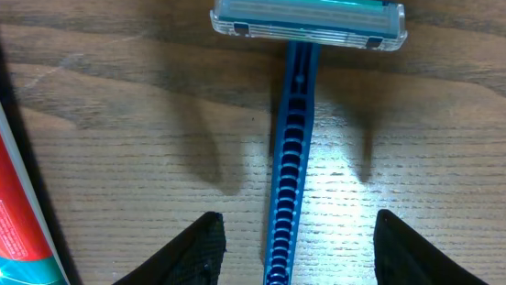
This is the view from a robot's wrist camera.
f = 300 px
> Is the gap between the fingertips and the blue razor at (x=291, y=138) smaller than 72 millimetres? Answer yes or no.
Yes
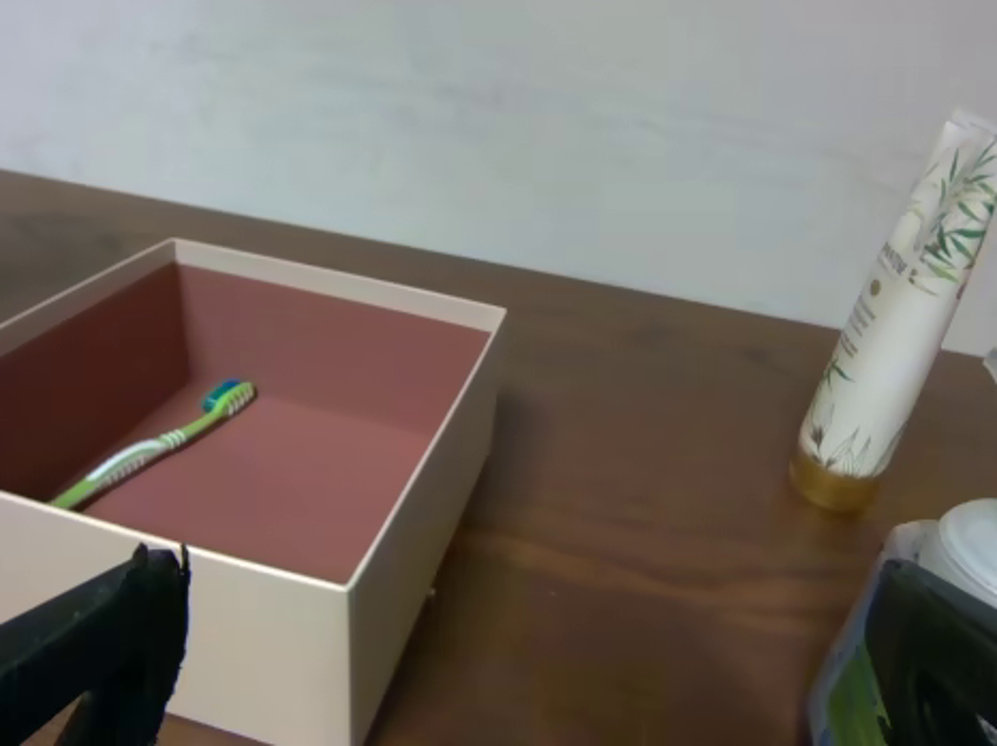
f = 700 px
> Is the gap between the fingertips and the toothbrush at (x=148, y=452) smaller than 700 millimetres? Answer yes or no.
Yes
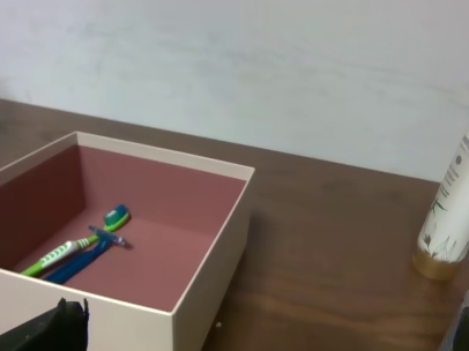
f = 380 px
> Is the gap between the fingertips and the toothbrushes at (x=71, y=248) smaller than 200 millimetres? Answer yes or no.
No
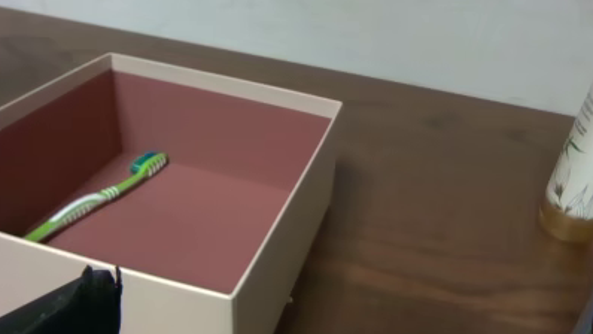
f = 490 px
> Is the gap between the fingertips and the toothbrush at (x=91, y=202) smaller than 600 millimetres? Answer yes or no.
Yes
